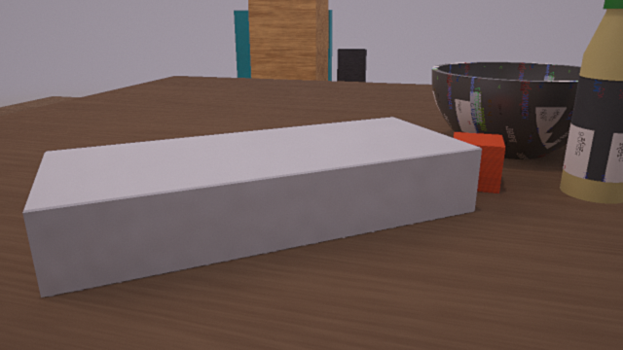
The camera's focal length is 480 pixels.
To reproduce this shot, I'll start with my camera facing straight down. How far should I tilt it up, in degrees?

71

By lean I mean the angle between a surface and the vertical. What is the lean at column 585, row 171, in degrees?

0

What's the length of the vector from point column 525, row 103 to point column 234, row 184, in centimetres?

24.3

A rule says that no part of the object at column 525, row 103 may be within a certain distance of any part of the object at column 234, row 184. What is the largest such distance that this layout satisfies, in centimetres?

5.9

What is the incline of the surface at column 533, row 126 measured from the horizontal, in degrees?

62

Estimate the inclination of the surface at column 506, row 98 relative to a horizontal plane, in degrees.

80

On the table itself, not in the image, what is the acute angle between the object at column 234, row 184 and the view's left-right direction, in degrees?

23

